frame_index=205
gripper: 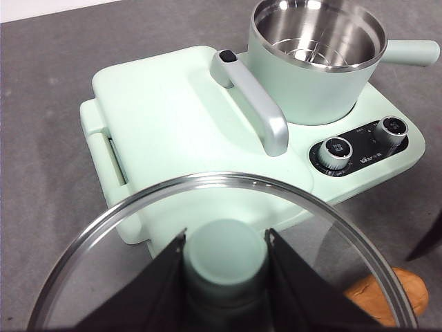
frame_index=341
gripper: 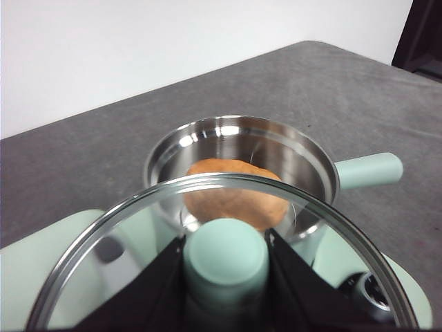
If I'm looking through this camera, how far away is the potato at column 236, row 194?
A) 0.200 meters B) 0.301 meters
A)
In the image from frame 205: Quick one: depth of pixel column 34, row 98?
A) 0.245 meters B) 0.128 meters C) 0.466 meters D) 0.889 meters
C)
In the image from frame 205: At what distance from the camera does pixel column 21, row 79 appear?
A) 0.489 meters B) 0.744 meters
A)
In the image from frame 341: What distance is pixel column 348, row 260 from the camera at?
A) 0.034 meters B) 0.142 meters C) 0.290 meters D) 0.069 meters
C)
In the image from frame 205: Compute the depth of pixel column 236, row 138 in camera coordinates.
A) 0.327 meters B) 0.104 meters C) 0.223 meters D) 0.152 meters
A)
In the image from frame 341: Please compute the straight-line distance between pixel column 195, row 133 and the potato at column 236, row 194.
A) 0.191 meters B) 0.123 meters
B)
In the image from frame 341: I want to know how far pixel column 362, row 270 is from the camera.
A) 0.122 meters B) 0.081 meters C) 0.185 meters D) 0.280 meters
D)
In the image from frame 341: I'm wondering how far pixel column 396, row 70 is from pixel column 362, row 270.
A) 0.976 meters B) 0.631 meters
B)
